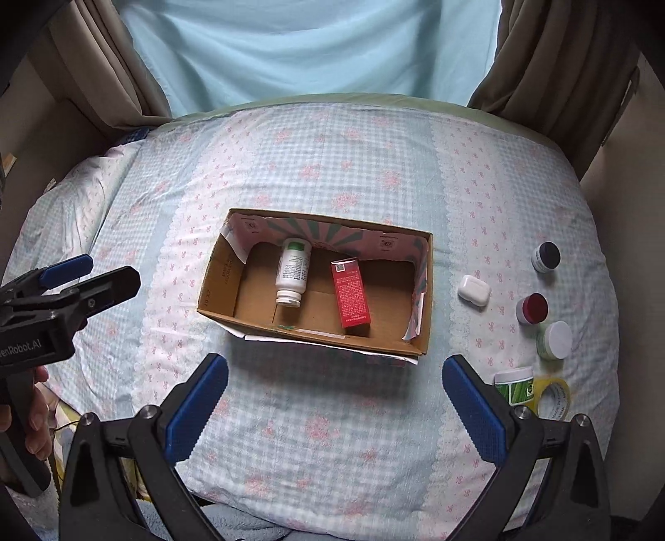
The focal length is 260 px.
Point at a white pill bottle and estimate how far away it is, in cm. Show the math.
Pixel: (292, 270)
Edge pixels: (288, 306), (296, 238)
Size in pixels = √((296 − 288)² + (306 − 238)²) = 68 px
True size ≈ 10.8 cm
Depth = focal length × true size / size in pixels = 260 × 10.8 / 68 = 41.3 cm
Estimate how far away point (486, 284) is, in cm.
37.1
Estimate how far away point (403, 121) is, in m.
0.514
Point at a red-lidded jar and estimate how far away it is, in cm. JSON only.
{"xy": [532, 308], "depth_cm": 32.8}
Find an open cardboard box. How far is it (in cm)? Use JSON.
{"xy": [215, 291], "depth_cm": 36.9}
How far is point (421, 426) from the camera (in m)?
0.330
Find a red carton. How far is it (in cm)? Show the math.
Pixel: (350, 293)
Edge pixels: (344, 259), (356, 325)
Size in pixels = √((356 − 344)² + (325 − 259)²) = 67 px
True size ≈ 10.0 cm
Depth = focal length × true size / size in pixels = 260 × 10.0 / 67 = 38.8 cm
